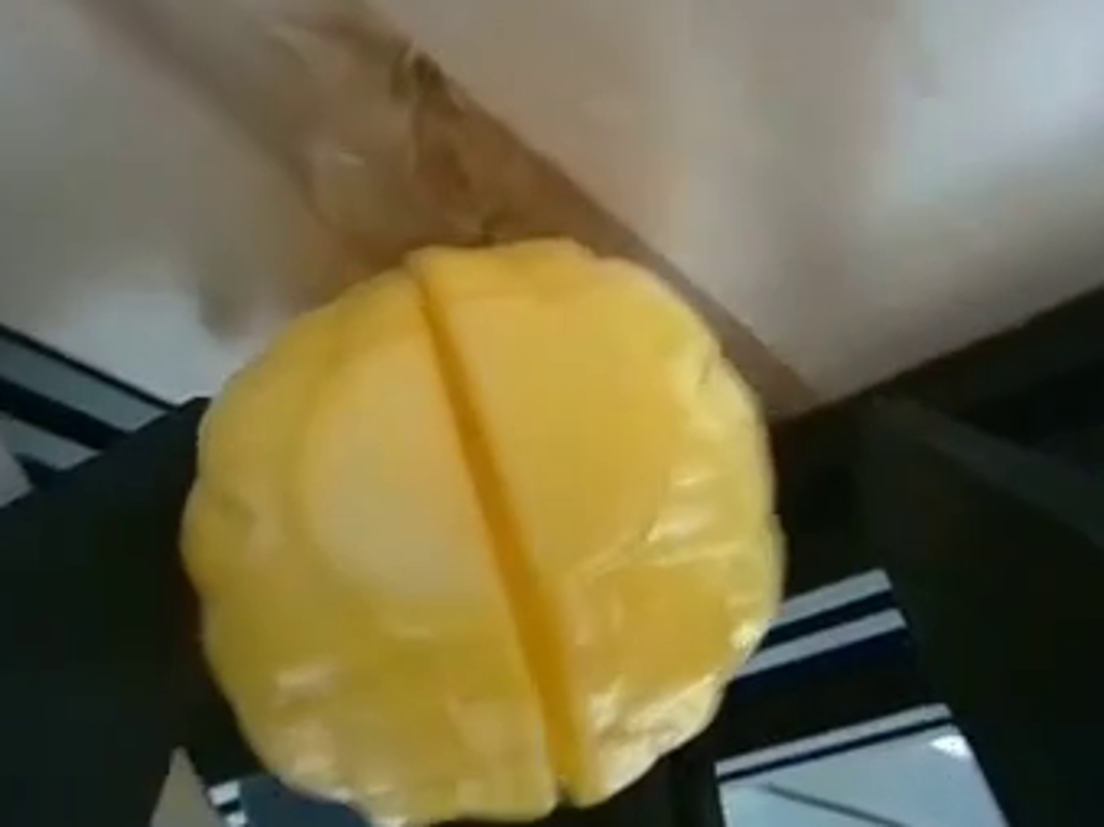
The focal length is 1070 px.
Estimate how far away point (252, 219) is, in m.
0.094
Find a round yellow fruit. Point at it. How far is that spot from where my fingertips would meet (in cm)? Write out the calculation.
Where the fingertips would meet: at (580, 443), depth ≈ 10.9 cm
Round yellow fruit: at (421, 463), depth ≈ 7.7 cm
Ahead = object depth - fingertip depth = 7.7 - 10.9 = -3.2 cm
Right of the fingertips ≈ -1.5 cm
Down from the fingertips ≈ -0.4 cm
Distance = √(ahead² + right² + down²) = √((-3.2)² + (-1.5)² + (-0.4)²) = 3.6 cm
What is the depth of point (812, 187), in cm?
9.4
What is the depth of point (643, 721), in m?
0.081
